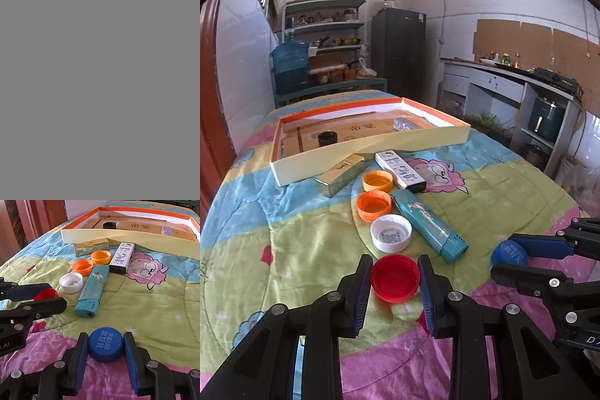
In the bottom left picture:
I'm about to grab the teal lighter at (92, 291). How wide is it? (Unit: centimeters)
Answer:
2.2
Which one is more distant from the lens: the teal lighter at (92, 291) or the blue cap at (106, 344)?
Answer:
teal lighter
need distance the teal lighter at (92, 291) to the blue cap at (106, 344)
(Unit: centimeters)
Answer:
7.2
